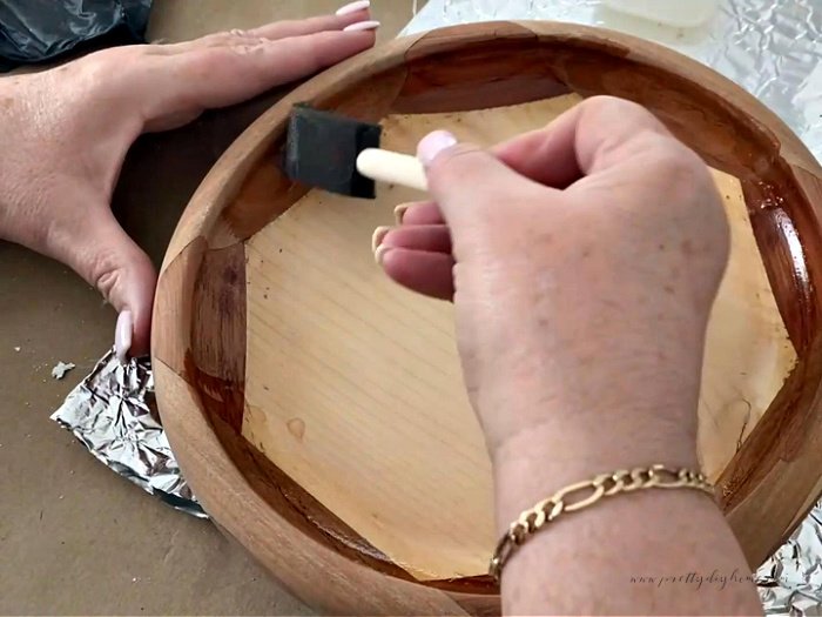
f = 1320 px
**Question:** Is the gold chain bracelet @ [590, 498] less than 0.3 metres out from the lens? Yes or no?
**Answer:** No

**Question:** distance camera the spot at pixel [496, 252]
**Answer:** The spot at pixel [496, 252] sits about 0.39 metres away.

**Question:** What distance is there between the spot at pixel [762, 517] and the gold chain bracelet @ [590, 498]?
**Answer:** They're about 0.12 metres apart.

**Question:** distance camera the spot at pixel [762, 517]
**Answer:** I'd estimate 0.46 metres.

**Question:** Depth of the spot at pixel [532, 277] from the viewer?
**Answer:** The spot at pixel [532, 277] sits about 0.38 metres away.

